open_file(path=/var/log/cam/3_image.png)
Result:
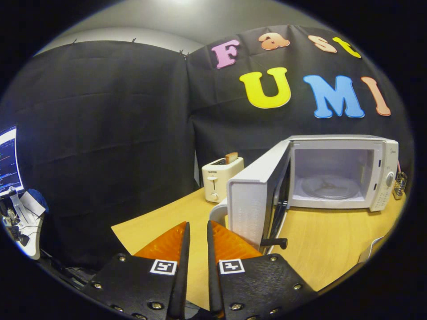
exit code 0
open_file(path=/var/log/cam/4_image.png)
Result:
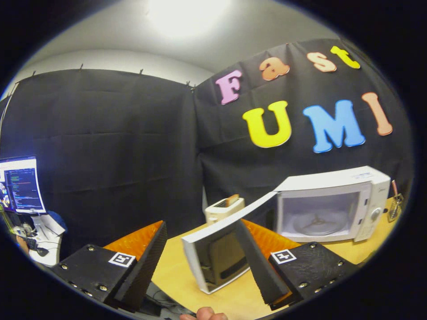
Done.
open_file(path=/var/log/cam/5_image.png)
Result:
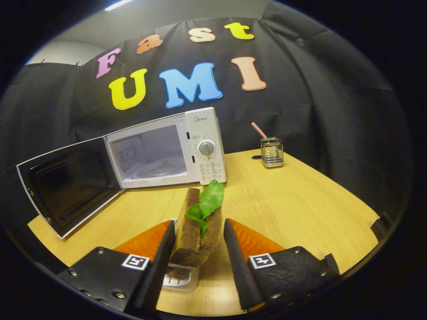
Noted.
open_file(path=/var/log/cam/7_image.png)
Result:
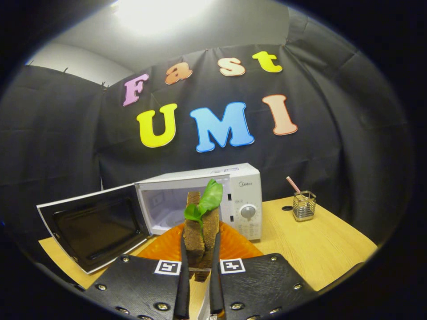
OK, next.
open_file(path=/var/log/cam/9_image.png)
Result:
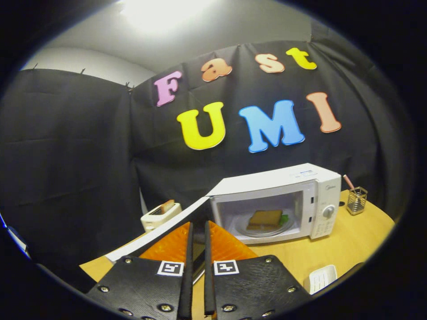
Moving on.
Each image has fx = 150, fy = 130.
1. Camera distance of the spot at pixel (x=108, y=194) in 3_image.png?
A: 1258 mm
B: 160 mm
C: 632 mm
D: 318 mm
C
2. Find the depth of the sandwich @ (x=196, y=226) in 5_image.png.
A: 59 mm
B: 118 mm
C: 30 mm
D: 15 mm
B
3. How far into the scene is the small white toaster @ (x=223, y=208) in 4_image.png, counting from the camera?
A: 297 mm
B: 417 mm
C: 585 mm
C
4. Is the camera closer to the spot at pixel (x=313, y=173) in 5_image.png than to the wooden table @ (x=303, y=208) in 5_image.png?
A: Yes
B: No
B
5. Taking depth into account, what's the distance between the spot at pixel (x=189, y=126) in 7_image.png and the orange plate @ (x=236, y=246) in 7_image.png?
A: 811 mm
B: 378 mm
A
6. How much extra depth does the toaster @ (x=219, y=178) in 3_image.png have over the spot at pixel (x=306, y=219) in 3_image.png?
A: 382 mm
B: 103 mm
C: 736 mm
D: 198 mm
D
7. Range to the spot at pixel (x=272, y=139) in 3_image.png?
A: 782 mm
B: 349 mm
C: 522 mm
A
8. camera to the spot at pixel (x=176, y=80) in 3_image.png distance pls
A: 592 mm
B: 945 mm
B
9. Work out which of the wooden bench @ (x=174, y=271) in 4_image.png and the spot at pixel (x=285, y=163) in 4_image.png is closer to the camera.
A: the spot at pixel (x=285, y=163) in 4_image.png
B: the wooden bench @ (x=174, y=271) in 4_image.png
B
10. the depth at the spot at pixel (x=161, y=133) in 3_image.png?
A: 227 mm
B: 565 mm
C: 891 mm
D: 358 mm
C
